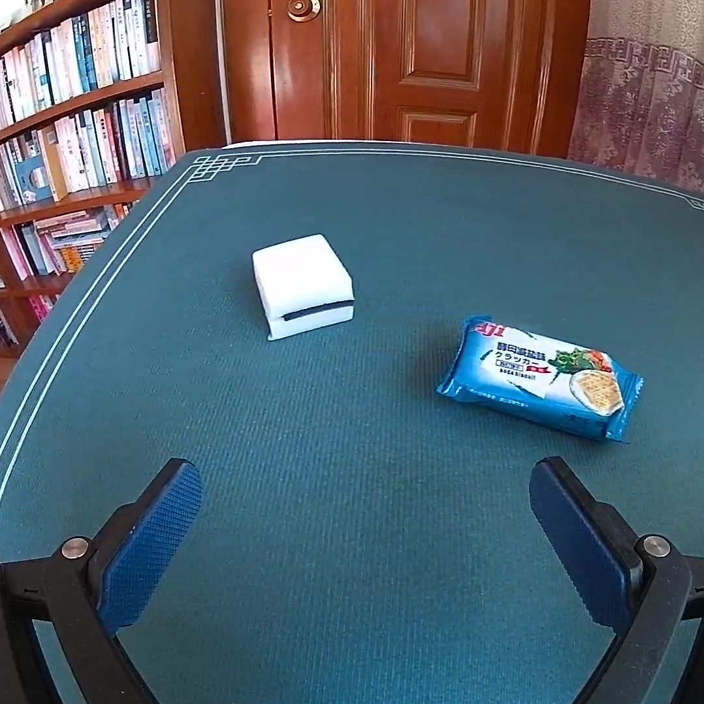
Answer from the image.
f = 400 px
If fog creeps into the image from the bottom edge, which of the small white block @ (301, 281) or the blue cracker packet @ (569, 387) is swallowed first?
The blue cracker packet.
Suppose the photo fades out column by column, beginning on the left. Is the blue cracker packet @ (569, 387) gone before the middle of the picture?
No.
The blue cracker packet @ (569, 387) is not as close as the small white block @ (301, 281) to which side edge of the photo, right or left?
Left.
